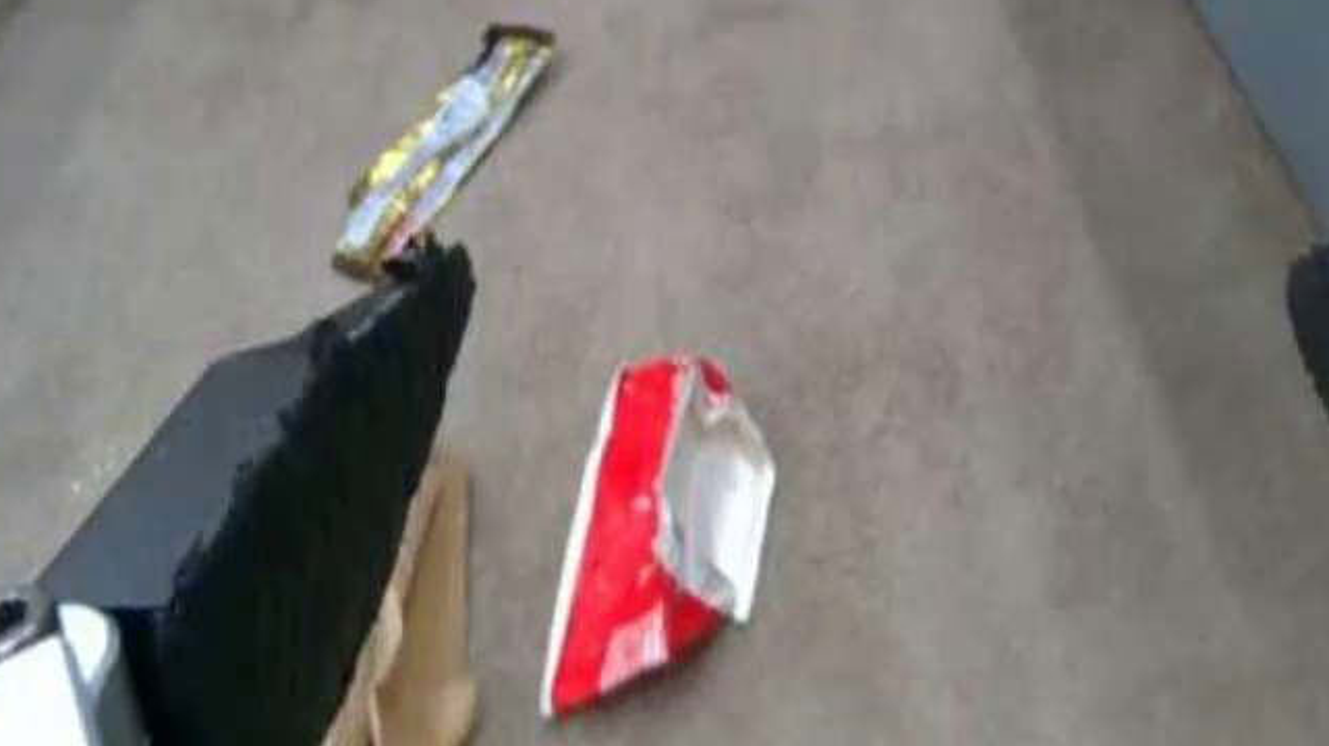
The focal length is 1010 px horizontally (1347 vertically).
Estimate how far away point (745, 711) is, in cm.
45.2
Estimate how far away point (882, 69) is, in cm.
71.8
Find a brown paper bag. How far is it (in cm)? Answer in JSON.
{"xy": [403, 720], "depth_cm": 43.5}
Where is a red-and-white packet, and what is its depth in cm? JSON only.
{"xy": [666, 537], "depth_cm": 44.7}
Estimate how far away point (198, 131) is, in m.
0.826
